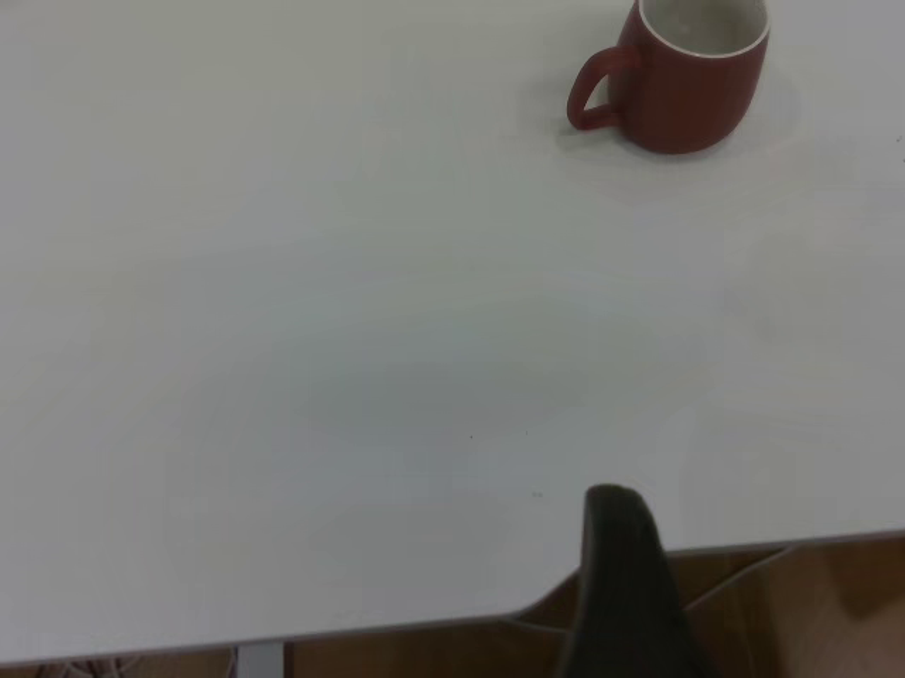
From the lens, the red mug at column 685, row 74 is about 50.4 centimeters away.
